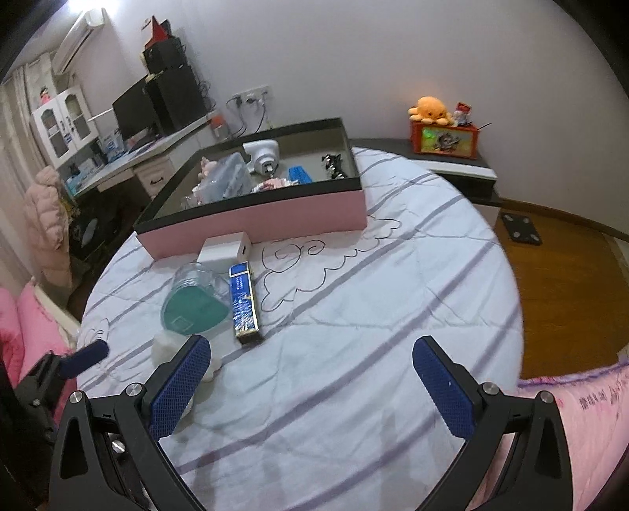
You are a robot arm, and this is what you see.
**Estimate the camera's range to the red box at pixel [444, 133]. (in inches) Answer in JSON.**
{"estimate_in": 33.4}

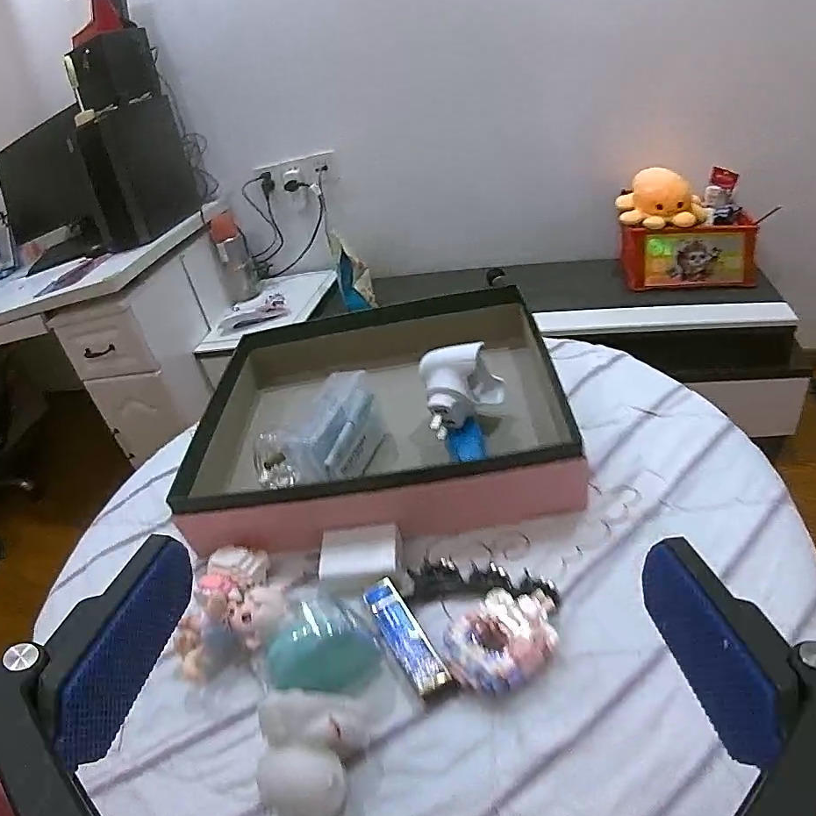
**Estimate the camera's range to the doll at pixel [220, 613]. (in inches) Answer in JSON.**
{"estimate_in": 11.0}

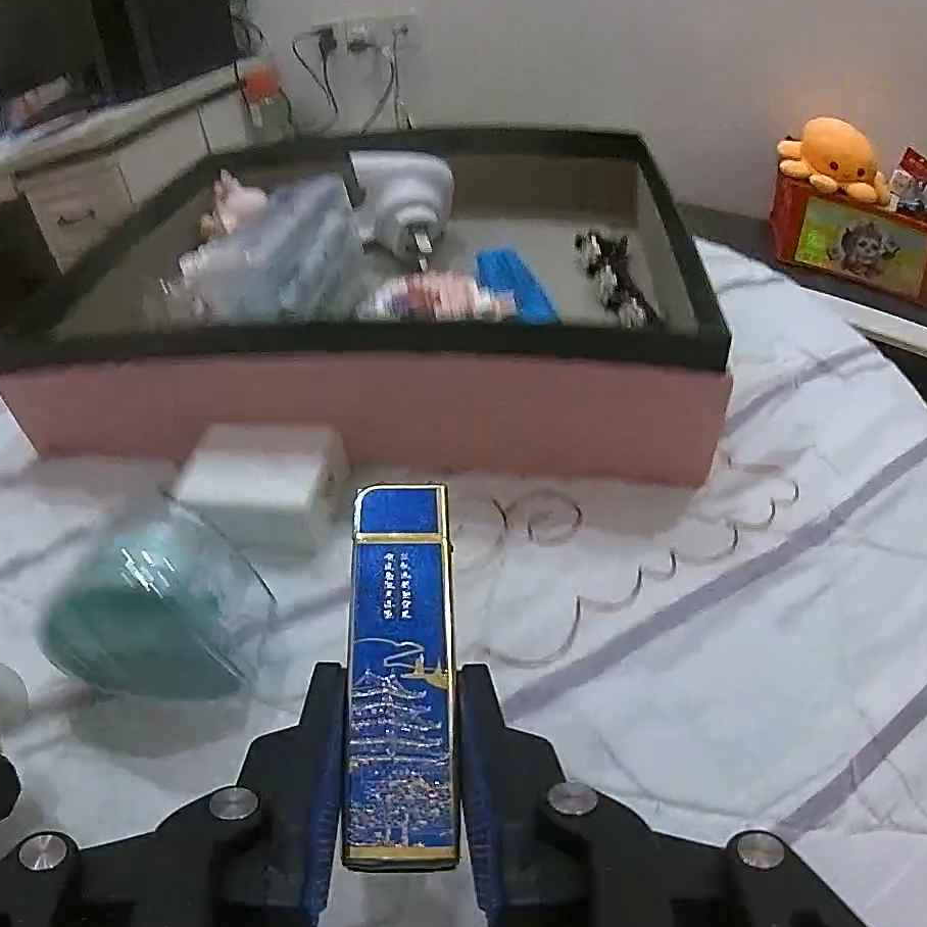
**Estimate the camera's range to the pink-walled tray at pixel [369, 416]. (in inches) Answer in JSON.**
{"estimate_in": 8.1}

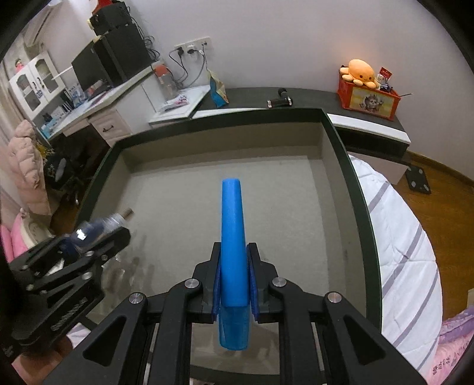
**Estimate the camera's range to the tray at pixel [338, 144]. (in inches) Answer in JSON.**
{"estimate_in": 5.3}

